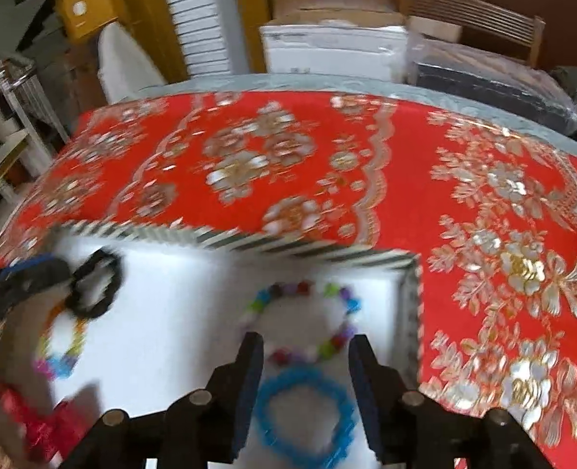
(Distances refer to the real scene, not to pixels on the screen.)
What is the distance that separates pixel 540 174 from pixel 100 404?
1.582 ft

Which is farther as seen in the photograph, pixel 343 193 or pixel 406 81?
pixel 406 81

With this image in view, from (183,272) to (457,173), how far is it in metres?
0.27

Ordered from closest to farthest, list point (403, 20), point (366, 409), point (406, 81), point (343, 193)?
point (366, 409)
point (343, 193)
point (406, 81)
point (403, 20)

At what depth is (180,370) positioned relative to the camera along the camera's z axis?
17.0 cm

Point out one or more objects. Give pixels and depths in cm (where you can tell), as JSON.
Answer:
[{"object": "bead bracelet", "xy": [301, 321]}, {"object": "scrunchie", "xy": [93, 290], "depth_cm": 21.9}]

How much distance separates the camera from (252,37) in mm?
818

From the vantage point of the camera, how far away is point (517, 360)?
143 millimetres

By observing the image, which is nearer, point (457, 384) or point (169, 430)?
point (169, 430)

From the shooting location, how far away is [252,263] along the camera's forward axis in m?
0.21

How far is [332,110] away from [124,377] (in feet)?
1.15

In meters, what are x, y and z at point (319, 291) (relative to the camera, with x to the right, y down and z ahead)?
(0.021, 0.038, 0.192)

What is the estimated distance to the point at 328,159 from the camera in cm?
28.2

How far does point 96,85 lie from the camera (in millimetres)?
885

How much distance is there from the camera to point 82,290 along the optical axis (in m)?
0.22

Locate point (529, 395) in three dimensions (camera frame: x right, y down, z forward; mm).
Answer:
(161, 103, 126)

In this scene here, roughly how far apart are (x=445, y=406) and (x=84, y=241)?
0.33m

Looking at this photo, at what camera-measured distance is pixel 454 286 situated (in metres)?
0.18
